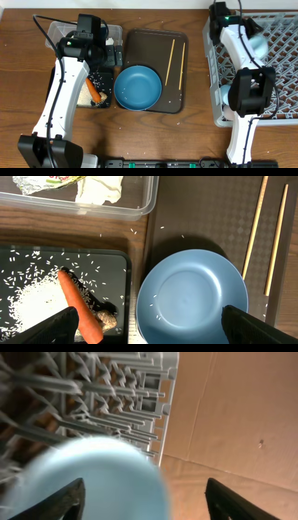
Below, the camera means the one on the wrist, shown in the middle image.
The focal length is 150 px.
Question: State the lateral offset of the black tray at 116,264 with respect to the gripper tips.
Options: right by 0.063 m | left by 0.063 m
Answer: left by 0.063 m

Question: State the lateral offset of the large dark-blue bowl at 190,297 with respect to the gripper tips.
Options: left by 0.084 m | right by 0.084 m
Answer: right by 0.084 m

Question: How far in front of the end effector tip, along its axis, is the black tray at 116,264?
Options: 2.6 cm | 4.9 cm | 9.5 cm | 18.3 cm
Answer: 18.3 cm

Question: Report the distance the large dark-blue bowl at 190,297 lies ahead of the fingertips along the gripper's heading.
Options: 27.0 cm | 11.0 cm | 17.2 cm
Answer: 17.2 cm

